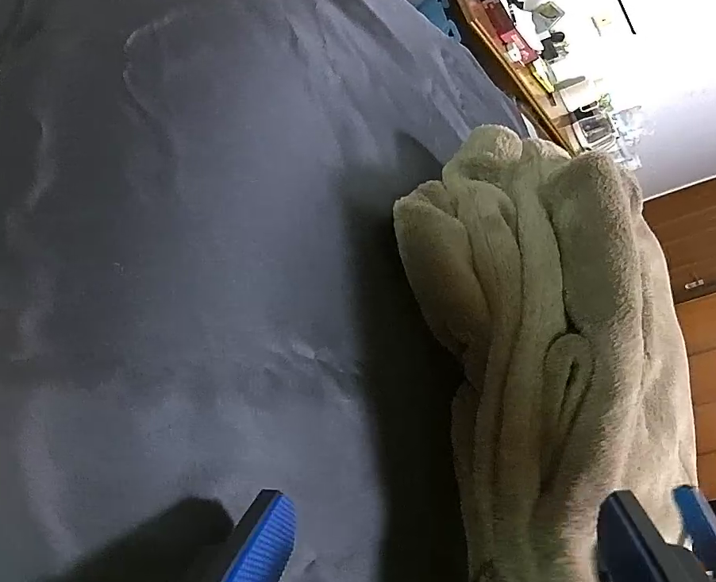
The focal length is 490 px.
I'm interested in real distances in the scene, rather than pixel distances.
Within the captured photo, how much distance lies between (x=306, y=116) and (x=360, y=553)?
0.610ft

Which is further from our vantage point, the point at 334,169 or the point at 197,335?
the point at 334,169

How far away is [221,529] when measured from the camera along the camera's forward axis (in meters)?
0.12

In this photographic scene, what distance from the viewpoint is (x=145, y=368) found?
125 mm

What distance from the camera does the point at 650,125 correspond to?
2462mm

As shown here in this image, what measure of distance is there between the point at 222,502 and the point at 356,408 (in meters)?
0.07

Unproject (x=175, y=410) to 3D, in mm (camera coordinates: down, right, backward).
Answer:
(31, -51, -127)

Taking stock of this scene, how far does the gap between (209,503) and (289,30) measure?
22.6 centimetres

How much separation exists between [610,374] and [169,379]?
14.4 cm

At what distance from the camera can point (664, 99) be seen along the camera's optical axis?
220.4 centimetres

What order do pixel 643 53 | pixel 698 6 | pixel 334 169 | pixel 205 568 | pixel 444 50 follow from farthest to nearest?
1. pixel 643 53
2. pixel 698 6
3. pixel 444 50
4. pixel 334 169
5. pixel 205 568

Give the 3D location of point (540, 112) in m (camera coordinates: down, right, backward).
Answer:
(-0.613, 0.575, -1.488)

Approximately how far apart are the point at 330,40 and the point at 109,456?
0.24 m

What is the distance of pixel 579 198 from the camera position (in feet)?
0.61

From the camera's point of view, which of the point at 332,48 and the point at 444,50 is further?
the point at 444,50

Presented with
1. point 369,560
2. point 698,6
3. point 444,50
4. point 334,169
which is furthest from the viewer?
point 698,6

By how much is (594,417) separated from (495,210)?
10.2cm

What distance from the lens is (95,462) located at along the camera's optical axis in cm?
10.4

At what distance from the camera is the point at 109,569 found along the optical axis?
0.306 feet

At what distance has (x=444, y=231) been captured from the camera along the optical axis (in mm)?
209

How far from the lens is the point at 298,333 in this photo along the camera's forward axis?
17.1 centimetres

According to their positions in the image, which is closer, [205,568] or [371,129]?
[205,568]

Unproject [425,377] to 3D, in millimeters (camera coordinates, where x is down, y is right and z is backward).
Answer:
(38, 29, -214)
